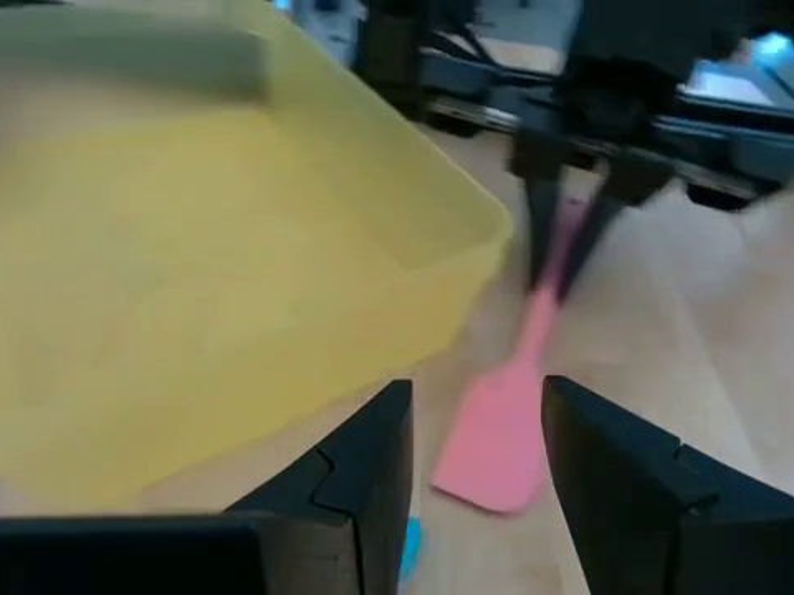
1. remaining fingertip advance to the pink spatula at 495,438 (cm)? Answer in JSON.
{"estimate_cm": 8.3}
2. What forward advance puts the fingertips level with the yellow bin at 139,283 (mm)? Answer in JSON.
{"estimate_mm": 133}
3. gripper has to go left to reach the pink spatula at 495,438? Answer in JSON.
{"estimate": false}
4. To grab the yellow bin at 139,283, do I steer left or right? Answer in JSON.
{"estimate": "left"}
